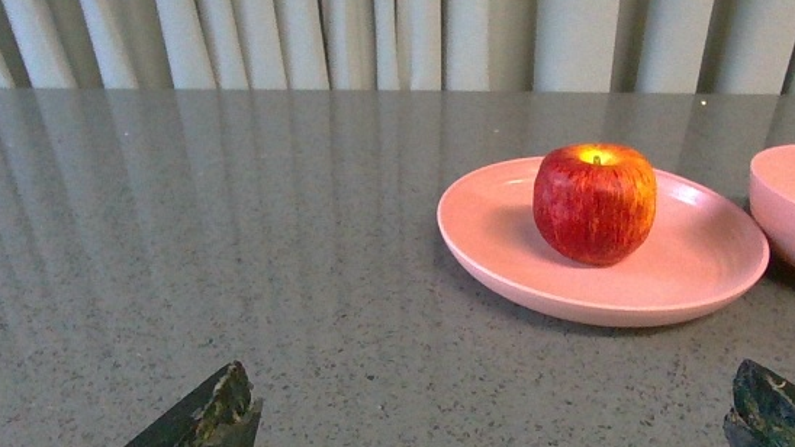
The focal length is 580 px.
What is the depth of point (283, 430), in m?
0.243
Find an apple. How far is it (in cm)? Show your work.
Pixel: (596, 202)
Endpoints: (533, 205), (656, 205)
Size in pixels = 656 - 533 = 123 px
Real size ≈ 6.8 cm
Depth = focal length · real size / size in pixels = 580 · 6.8 / 123 = 32.1 cm
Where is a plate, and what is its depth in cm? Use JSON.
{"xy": [502, 247], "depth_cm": 36.8}
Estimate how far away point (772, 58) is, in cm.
68.9
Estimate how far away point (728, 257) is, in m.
0.345
